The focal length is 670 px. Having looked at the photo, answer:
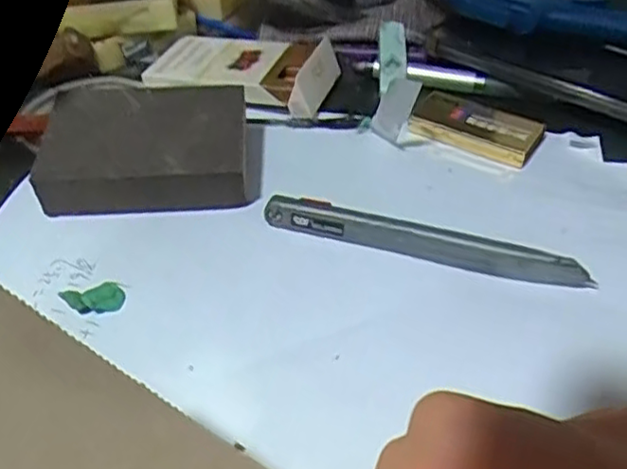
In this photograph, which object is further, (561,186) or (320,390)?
(561,186)

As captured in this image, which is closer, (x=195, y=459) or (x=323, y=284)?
(x=195, y=459)

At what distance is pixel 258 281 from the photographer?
0.29 meters

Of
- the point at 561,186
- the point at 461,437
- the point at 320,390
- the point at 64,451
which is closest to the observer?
the point at 461,437

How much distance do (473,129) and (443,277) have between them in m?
0.11

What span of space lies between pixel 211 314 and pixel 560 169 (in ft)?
0.65

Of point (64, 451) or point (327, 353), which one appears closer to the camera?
point (64, 451)

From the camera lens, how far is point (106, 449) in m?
0.15

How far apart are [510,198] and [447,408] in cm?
24.8

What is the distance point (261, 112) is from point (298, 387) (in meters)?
0.19

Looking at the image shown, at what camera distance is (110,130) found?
325 mm

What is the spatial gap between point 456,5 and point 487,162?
121 millimetres

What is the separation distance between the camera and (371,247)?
0.30 meters

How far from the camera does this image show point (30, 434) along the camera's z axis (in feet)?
0.46

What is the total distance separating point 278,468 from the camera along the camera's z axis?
22.6cm

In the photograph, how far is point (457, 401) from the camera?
0.10 meters

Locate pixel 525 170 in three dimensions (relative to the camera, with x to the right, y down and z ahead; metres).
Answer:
(0.111, -0.033, 0.349)

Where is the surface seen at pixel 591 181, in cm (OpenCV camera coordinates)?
(14.3, -2.7, 34.2)

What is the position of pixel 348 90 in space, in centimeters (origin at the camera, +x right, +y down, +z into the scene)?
(2.2, -9.1, 42.1)

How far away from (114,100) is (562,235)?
0.23m

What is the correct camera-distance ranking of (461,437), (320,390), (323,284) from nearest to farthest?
(461,437) < (320,390) < (323,284)

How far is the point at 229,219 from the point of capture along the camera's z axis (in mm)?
322

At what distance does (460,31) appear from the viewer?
406 millimetres
